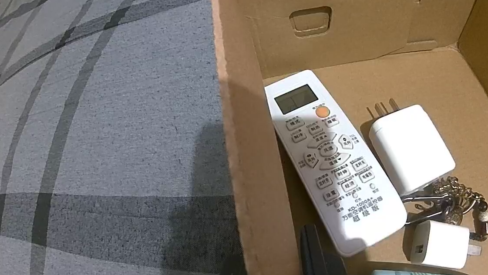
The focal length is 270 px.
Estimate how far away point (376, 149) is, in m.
0.169
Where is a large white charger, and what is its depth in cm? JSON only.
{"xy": [413, 147], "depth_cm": 15.5}
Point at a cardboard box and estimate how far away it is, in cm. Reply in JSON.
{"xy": [236, 168], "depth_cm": 7.2}
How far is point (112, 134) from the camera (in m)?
0.214
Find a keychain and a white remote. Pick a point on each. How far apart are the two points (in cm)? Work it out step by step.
Keychain: pixel (450, 200), depth ≈ 15.6 cm
White remote: pixel (331, 160), depth ≈ 16.2 cm
Difference across the image ≈ 8.9 cm
Depth difference = 16.2 − 15.6 = 0.6 cm
Total distance = √(difference across the image² + depth difference²) = √(8.9² + 0.6²) = 8.9 cm
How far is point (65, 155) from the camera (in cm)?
21.1
